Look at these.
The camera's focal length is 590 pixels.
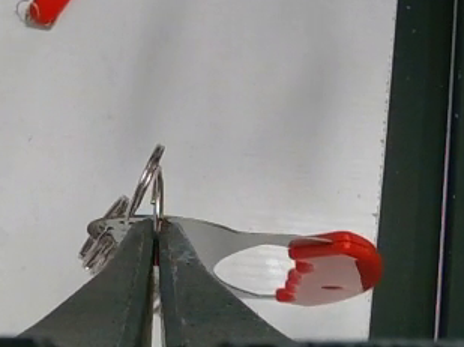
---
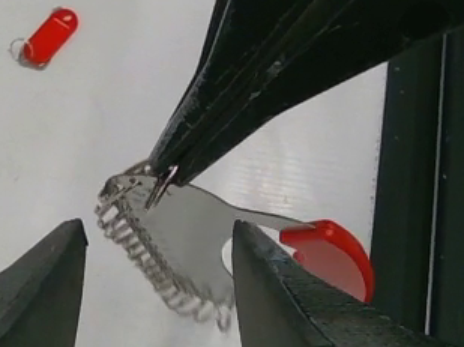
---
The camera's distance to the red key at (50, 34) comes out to 401 millimetres.
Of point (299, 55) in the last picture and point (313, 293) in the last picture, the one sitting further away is point (299, 55) in the last picture.
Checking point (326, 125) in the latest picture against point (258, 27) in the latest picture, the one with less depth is point (258, 27) in the latest picture.
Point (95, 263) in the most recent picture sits 352 millimetres from the camera.
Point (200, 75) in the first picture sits 382 millimetres from the camera.
